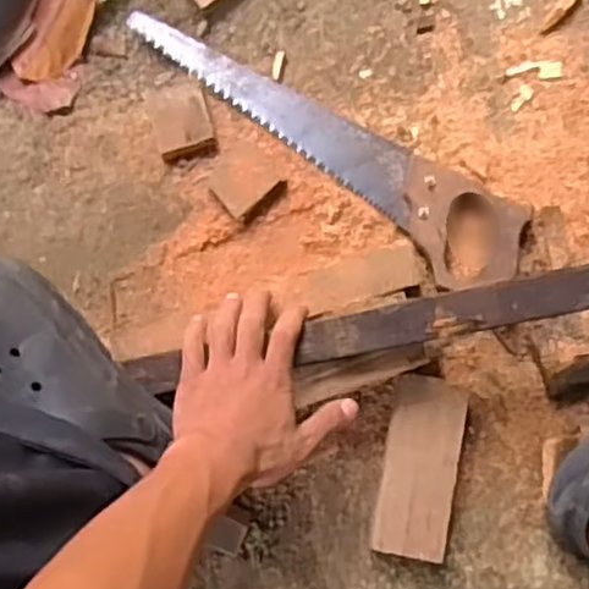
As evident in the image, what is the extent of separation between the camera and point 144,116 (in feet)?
2.507

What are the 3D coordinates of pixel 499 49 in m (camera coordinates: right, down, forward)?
(0.184, -0.219, 0.743)

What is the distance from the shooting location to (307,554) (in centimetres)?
70.2

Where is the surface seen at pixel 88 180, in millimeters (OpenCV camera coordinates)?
(-189, -104, 752)

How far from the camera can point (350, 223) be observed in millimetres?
728

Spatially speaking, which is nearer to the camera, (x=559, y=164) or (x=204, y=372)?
(x=204, y=372)

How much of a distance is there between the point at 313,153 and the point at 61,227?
9.42 inches

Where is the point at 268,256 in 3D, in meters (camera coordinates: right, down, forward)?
(-0.024, -0.034, 0.732)

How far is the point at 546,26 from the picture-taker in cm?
74.3

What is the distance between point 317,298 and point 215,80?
230 millimetres

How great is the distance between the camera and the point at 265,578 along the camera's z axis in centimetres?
69.6

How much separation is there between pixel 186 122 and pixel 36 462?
1.167 feet

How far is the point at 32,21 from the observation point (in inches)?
29.66

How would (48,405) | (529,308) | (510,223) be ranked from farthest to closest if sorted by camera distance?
(510,223) > (529,308) > (48,405)

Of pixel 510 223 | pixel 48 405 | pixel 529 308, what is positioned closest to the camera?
pixel 48 405

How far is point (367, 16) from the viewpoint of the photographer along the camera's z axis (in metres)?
0.759

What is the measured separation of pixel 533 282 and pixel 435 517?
0.683ft

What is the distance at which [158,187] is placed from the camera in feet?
2.456

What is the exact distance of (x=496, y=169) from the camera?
72.9 cm

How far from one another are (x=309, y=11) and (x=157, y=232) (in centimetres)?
24.9

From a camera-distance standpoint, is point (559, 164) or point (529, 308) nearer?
point (529, 308)

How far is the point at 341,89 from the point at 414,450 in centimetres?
32.9
